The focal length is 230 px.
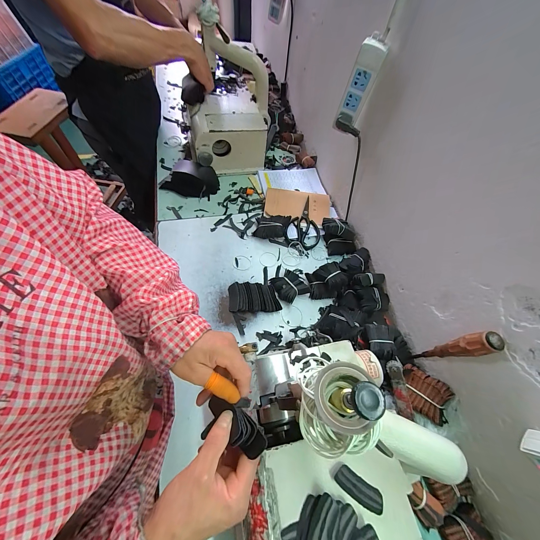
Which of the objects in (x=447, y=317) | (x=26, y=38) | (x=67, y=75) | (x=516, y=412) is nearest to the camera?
(x=516, y=412)

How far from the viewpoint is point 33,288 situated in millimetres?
187

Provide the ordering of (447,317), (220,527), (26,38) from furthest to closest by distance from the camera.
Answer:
(26,38) > (447,317) > (220,527)

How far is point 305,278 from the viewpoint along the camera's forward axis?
0.624 m

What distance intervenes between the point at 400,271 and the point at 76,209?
587 millimetres

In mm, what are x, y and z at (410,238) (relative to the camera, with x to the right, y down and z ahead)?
(300, -67, 493)

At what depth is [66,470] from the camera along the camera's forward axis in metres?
0.197

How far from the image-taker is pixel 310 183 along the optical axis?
2.663 ft

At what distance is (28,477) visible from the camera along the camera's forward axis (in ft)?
0.584

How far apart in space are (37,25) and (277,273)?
2.494ft

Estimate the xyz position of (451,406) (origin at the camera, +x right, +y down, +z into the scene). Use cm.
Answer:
(33.2, 25.0, 42.2)

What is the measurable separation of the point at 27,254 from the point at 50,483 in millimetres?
184

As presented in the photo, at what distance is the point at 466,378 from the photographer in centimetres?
40.4

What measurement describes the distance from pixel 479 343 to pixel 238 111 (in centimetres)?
81.9

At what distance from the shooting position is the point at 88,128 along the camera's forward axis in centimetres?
69.8

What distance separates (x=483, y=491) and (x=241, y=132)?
3.113 feet

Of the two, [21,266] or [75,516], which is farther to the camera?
[75,516]

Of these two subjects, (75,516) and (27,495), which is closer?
(27,495)

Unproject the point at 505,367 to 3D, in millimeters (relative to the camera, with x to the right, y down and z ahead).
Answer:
(348, 144, 340)

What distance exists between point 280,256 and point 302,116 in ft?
2.515

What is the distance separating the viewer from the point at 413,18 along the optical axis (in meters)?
0.401

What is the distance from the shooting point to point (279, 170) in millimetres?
810

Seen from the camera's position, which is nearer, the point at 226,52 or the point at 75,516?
the point at 75,516
